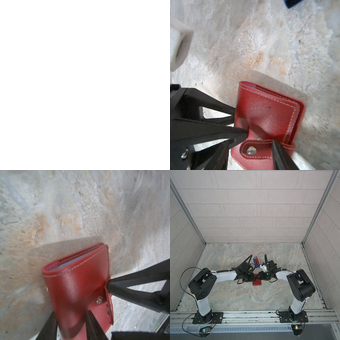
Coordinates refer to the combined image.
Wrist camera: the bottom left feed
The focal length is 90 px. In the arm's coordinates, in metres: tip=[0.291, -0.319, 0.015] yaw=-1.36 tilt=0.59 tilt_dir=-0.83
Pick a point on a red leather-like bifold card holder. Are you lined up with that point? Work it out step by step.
Red leather-like bifold card holder: at (76, 284)
Spot straight below the gripper: (70, 314)
Gap right in the picture ≈ 0.003 m
Gap up in the picture ≈ 0.032 m
Picture right, in the arm's axes = (cos(yaw), sin(yaw)) = (cos(-1.36), sin(-1.36)) = (0.209, -0.978)
Picture up, in the arm's axes = (-sin(yaw), cos(yaw)) = (0.978, 0.209)
Move = gap right × picture right + gap up × picture up = 0.003 × (0.209, -0.978) + 0.032 × (0.978, 0.209) = (0.032, 0.004) m
Target = tip + move = (0.291, -0.319) + (0.032, 0.004) = (0.323, -0.315) m
Length of the move = √(0.032² + 0.004²) = 0.032 m
Lined up (within 0.02 m)? 0.032 ≥ 0.02, so no
